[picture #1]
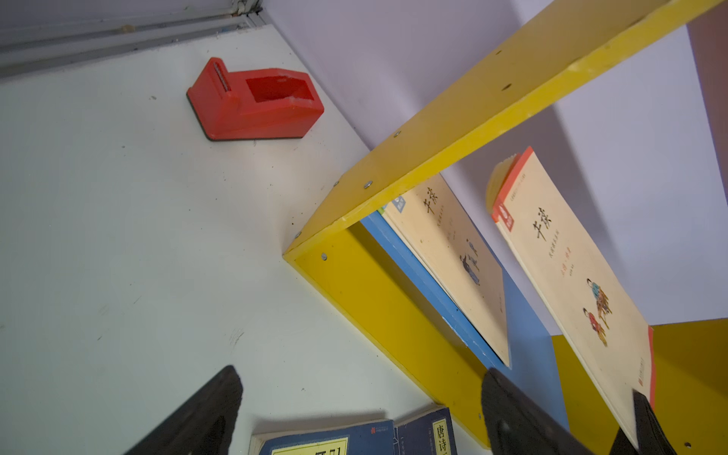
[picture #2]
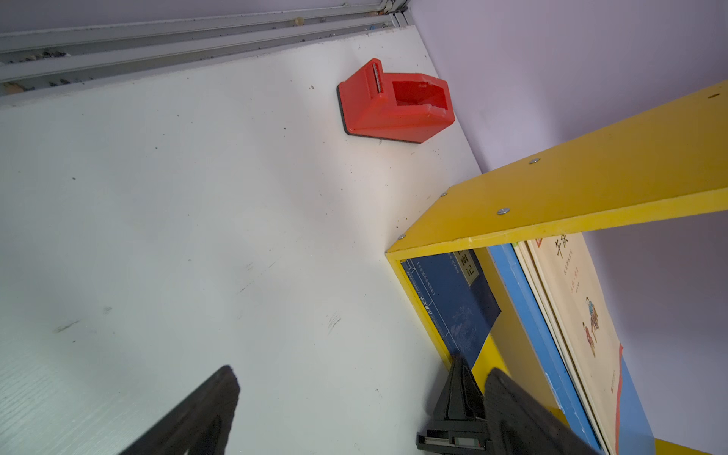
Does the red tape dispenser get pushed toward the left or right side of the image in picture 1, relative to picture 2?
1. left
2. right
1.
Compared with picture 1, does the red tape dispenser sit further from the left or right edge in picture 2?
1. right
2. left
2.
